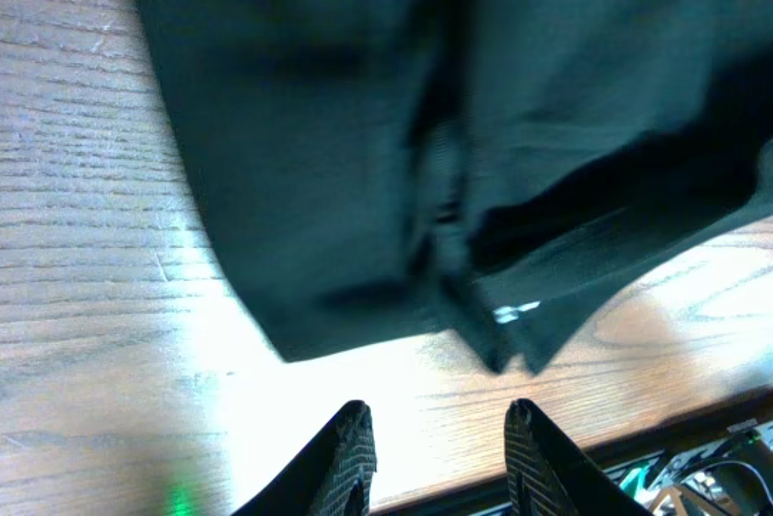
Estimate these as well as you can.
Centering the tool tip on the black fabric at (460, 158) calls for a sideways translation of 0.8 centimeters right.
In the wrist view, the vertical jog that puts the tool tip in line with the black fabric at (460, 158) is 3.0 centimeters up.
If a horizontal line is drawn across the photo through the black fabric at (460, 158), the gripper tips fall below it.
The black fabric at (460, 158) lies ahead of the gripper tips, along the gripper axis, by 10.1 centimeters.
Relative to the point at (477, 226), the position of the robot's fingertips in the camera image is lower.
